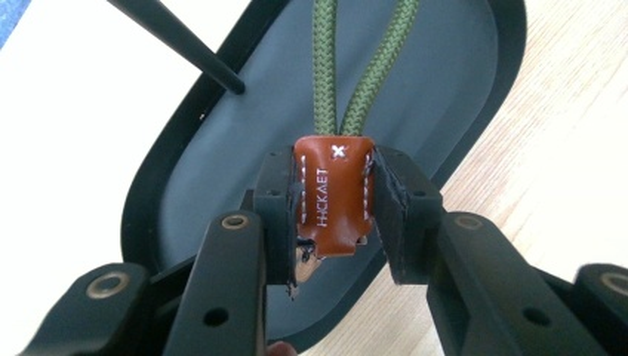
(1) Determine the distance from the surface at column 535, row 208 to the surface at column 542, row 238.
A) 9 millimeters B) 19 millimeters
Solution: B
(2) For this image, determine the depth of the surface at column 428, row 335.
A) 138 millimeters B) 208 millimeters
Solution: B
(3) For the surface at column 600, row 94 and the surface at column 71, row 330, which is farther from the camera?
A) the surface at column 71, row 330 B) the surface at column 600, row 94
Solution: B
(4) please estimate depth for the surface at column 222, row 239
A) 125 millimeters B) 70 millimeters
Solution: B
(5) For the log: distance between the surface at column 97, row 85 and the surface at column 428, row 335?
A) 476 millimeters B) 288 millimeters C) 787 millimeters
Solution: B
